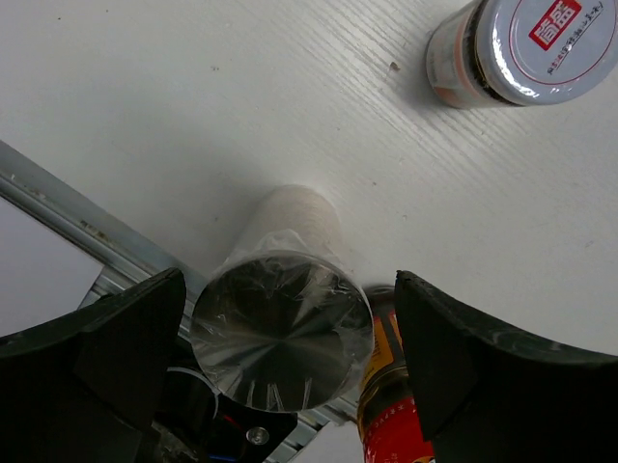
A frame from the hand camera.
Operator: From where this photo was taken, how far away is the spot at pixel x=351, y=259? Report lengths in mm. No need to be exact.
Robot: 292
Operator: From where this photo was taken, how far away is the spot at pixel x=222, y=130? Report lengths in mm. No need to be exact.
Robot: 266
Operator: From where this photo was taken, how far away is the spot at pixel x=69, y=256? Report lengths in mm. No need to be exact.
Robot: 285
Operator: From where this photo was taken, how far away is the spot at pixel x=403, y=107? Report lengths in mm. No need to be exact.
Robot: 258
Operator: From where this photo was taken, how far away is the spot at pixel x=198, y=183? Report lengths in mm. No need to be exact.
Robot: 277
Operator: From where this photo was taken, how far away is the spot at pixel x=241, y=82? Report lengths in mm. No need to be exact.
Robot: 256
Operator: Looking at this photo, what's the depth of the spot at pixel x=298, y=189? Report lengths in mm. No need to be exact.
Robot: 267
